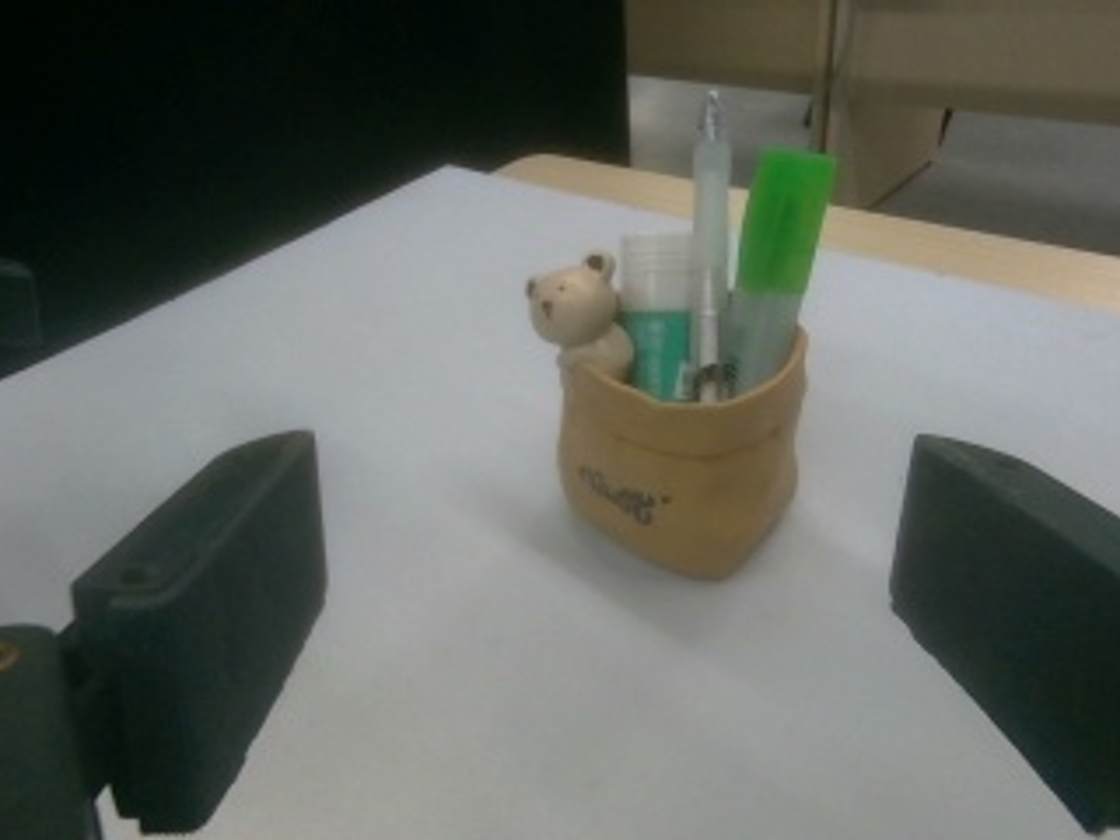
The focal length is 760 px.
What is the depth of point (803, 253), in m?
0.221
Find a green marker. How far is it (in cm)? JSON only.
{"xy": [792, 173], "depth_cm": 21.6}
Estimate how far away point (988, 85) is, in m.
1.502
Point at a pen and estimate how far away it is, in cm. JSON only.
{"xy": [712, 148], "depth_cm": 23.4}
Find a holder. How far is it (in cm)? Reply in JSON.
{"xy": [677, 467], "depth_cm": 23.1}
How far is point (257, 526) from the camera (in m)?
0.075
